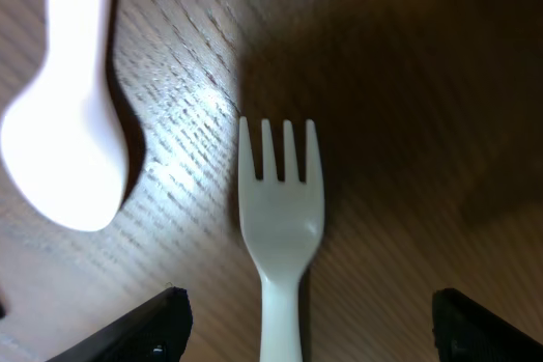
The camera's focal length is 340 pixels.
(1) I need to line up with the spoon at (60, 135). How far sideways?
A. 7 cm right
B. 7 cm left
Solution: B
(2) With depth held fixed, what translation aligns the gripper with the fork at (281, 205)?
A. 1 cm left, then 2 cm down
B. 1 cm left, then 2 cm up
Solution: B
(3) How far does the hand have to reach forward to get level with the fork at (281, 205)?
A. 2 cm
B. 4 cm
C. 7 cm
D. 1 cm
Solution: A
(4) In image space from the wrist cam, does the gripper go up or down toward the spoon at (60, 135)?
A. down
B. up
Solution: B
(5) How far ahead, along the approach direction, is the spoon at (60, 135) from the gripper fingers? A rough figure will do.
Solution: 2 cm
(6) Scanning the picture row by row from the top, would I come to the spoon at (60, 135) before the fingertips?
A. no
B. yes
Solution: B
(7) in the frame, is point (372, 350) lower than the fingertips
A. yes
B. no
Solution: A
